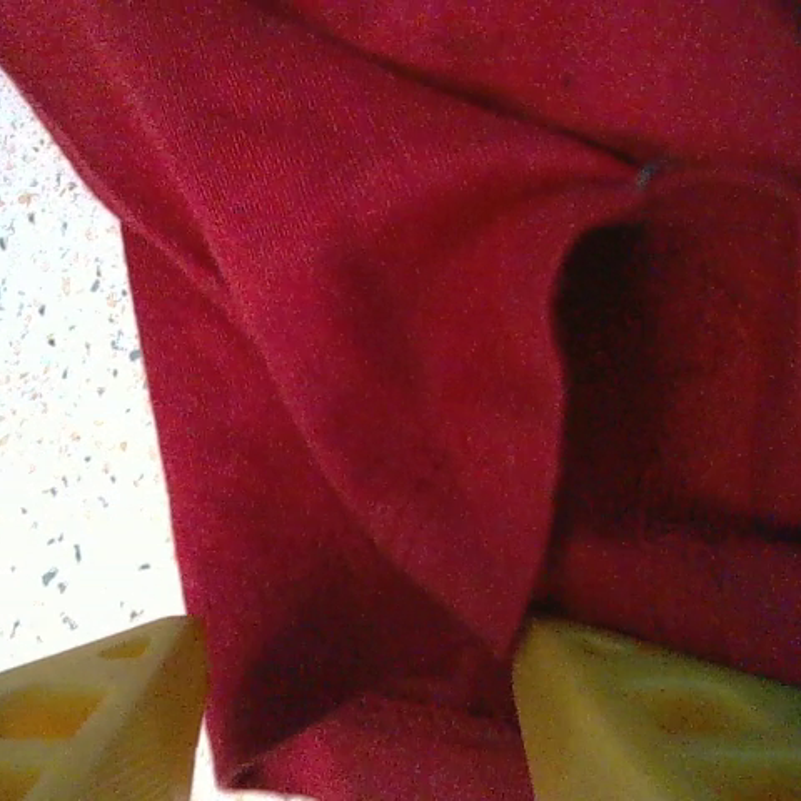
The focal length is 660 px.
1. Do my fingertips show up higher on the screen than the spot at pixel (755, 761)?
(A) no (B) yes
(B)
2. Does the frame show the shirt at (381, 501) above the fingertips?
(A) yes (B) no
(A)
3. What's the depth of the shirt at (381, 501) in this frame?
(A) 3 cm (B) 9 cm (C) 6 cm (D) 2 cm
(B)
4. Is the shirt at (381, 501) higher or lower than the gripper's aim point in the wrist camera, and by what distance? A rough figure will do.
up 2 cm
